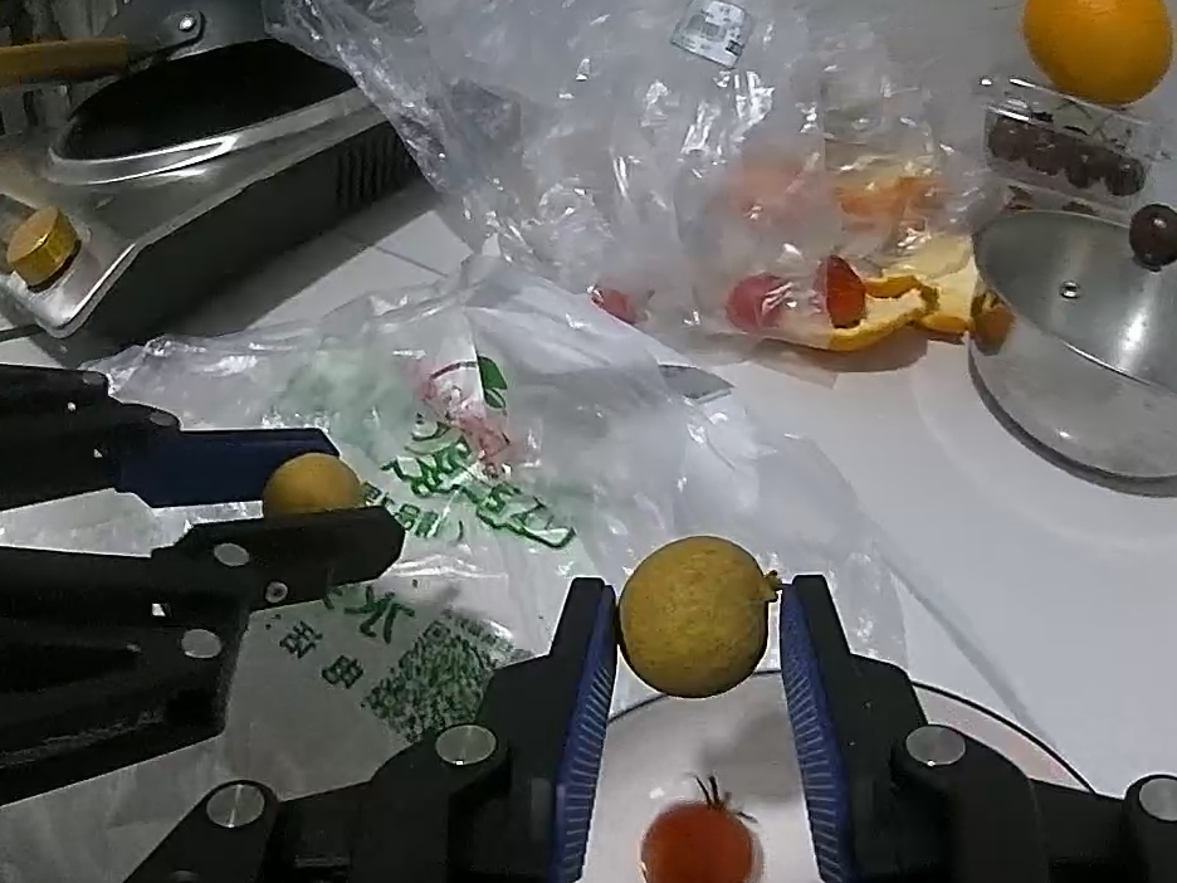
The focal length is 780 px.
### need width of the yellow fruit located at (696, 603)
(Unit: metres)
About 0.023 metres.

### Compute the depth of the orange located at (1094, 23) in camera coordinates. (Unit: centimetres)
About 36.6 centimetres.

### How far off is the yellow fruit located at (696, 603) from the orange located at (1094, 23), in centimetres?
About 42.0 centimetres.

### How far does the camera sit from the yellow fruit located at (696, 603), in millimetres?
About 115 millimetres.

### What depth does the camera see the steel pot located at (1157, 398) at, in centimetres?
About 26.9 centimetres.

